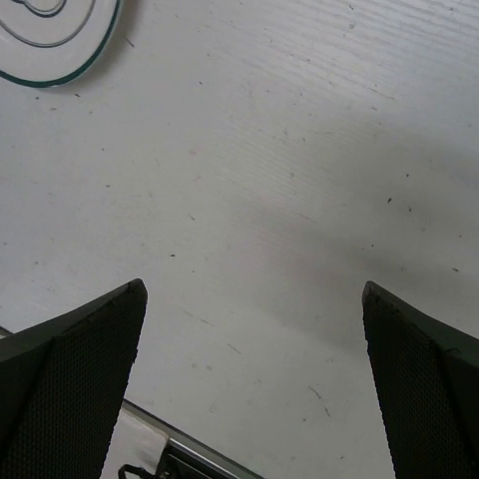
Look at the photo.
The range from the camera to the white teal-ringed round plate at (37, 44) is 29.7cm.
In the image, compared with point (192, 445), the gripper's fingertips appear higher.
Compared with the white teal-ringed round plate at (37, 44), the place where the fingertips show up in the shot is lower.
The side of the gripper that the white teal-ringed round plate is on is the left.
